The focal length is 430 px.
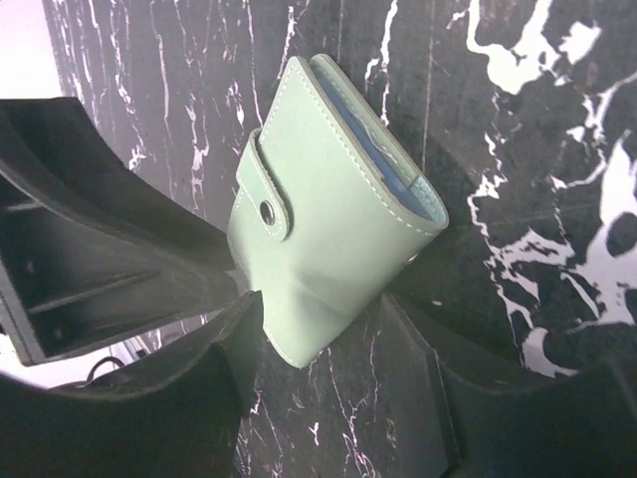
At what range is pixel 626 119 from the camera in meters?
0.09

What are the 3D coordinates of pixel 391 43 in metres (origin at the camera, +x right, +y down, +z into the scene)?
(0.021, -0.057, 0.126)

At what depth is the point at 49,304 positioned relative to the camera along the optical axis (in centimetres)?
16.7

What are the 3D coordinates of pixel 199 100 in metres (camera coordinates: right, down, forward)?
(-0.064, -0.075, 0.235)

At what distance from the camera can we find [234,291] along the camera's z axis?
191 mm

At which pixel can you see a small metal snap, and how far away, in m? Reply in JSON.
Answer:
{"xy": [267, 211], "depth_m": 0.168}

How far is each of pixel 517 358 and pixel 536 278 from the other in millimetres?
25

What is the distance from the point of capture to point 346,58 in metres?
0.14

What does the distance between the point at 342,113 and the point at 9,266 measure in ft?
0.43

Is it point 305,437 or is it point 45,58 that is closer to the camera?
point 305,437

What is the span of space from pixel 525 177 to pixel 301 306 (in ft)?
0.31

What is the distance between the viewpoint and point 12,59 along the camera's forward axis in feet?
1.71

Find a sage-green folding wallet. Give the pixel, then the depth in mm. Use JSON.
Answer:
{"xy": [332, 219], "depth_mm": 138}

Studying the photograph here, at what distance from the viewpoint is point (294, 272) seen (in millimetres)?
164

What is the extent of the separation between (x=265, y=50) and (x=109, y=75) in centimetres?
23.7

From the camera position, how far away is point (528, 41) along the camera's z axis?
0.315 ft

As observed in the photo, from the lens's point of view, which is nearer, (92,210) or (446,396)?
(446,396)

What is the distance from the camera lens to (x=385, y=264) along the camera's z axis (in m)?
0.13

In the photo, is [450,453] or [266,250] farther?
[266,250]
